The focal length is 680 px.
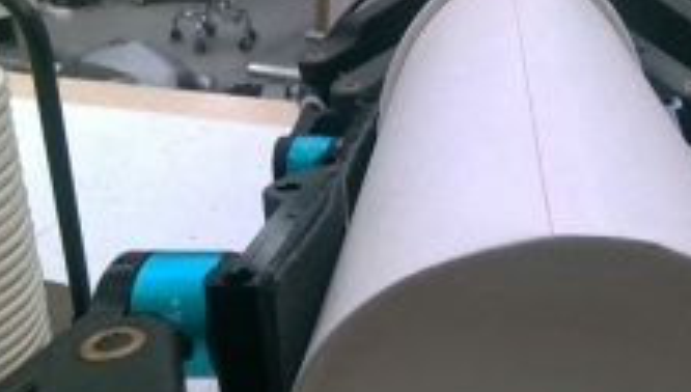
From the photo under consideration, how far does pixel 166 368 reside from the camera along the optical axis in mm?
70

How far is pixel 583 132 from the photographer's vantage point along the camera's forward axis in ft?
0.251

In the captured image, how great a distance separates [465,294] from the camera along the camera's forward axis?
0.211 feet

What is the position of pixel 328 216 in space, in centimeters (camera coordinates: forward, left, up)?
(9.3, 0.2, -0.3)

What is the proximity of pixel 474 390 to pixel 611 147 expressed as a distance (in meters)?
0.031

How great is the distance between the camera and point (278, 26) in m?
3.696

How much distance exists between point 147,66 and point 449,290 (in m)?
2.048

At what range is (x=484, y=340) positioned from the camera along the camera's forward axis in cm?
6.6

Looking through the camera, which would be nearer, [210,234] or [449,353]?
[449,353]

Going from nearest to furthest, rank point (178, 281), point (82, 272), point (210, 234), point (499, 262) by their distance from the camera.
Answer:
point (499, 262), point (178, 281), point (82, 272), point (210, 234)

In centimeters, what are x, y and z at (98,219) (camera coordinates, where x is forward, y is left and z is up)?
(36.8, 12.2, -1.2)

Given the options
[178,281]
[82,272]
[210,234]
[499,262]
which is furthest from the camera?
[210,234]

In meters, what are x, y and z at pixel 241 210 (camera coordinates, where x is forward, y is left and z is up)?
(0.382, 0.054, -0.008)

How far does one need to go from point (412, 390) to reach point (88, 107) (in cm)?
50.5

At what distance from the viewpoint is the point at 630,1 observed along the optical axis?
0.186m

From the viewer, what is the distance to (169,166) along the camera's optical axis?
43.4cm

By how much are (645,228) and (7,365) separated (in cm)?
22.3

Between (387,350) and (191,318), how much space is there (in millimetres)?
28

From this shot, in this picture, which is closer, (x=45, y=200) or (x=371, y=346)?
(x=371, y=346)

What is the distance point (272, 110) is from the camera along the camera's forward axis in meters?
0.572

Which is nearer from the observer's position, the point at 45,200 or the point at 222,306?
the point at 222,306

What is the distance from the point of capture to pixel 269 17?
388.6cm
